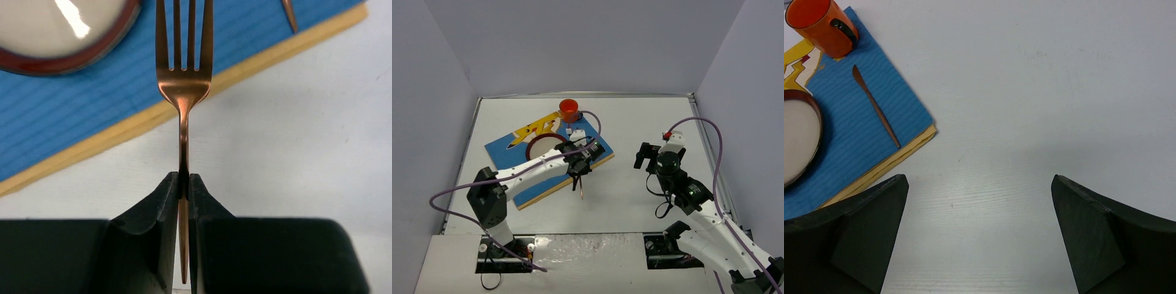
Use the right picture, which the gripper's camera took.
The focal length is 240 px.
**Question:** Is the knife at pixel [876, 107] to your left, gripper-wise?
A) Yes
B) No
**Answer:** A) Yes

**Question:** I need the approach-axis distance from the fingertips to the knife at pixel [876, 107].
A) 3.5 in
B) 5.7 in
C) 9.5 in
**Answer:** C) 9.5 in

